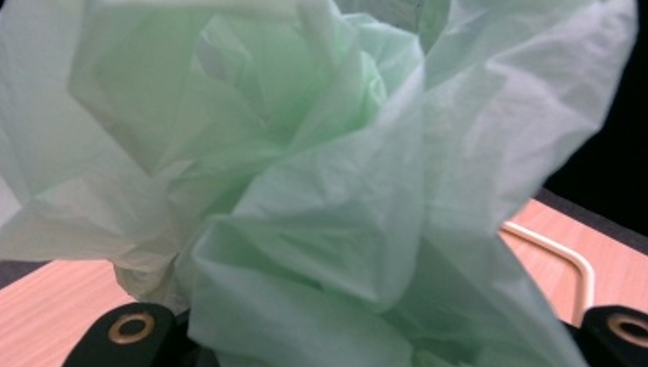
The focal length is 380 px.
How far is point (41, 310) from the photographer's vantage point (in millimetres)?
354

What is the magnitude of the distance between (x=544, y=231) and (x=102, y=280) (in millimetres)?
526

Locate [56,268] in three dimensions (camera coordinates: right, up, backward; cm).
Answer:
(-28.3, -9.0, -38.8)

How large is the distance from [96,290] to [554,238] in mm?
535

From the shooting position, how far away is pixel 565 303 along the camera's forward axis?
0.42 metres

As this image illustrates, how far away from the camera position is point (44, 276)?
0.38 m

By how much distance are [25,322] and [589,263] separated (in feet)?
2.00

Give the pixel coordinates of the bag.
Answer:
(304, 170)

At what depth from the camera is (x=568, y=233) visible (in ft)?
1.64

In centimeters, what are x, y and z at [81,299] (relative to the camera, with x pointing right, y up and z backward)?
(-24.2, -11.6, -36.6)

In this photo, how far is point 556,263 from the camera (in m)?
0.46

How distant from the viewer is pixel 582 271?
0.45m

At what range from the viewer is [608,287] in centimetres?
44.4

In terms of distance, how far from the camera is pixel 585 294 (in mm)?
430
